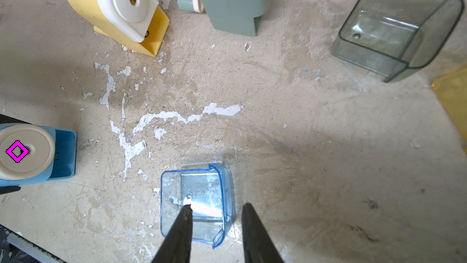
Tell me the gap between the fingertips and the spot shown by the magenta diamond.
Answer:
19.4 cm
